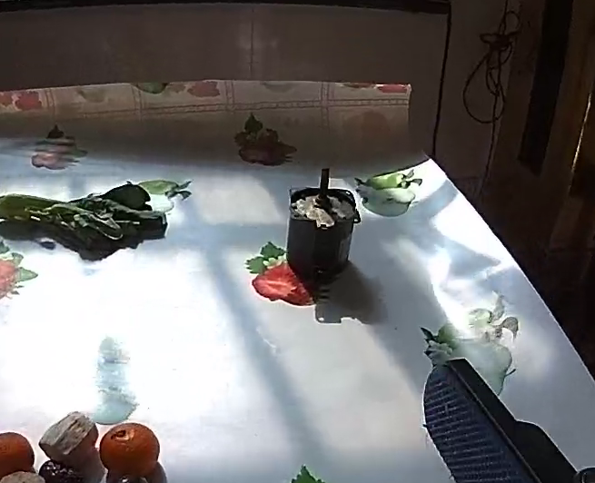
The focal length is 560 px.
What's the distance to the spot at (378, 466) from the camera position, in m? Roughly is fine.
0.33 m.
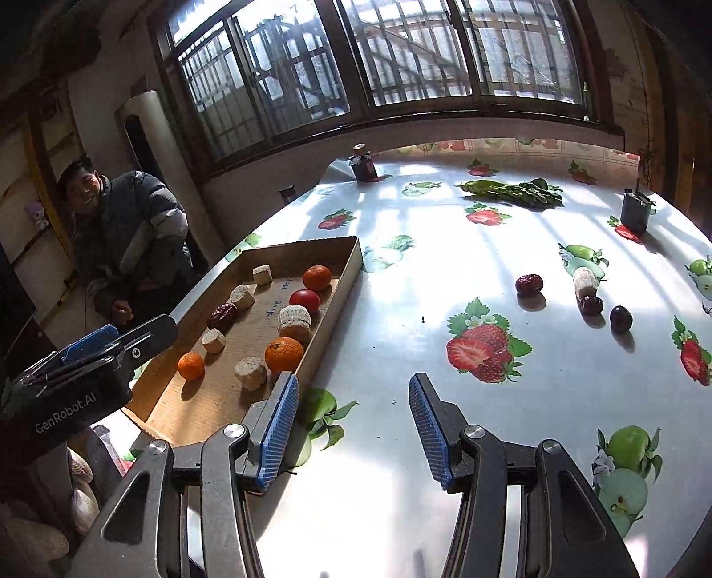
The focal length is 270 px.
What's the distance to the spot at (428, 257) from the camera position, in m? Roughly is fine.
0.33 m.
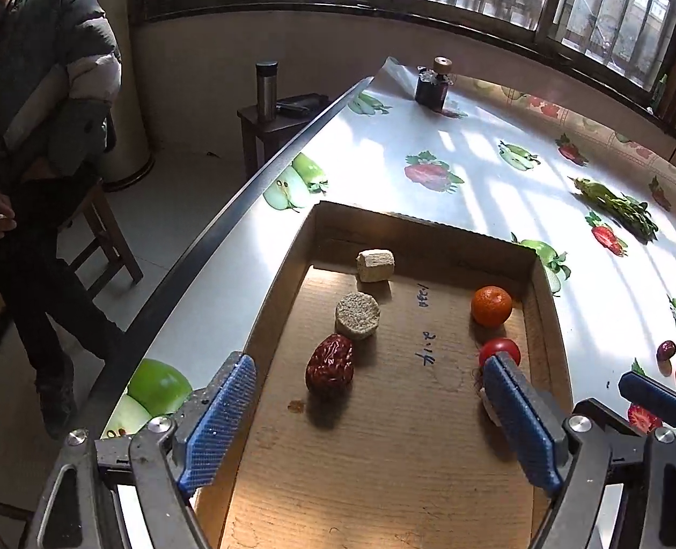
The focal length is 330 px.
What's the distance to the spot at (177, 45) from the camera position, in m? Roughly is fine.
1.19 m.
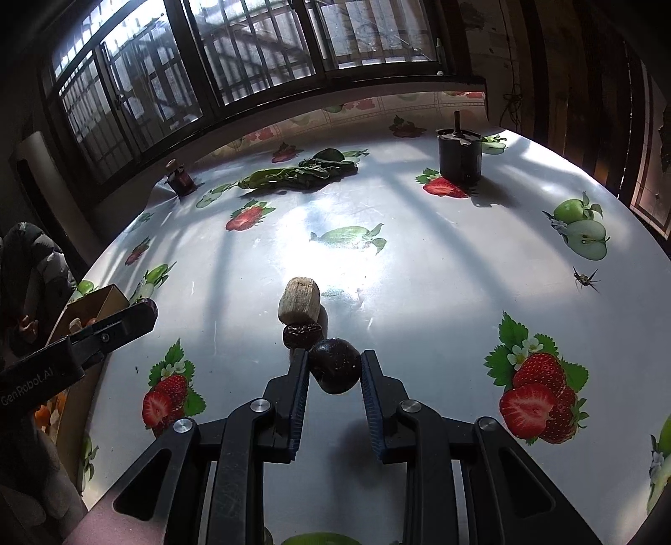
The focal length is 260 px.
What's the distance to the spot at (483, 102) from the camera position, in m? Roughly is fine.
0.38 m.
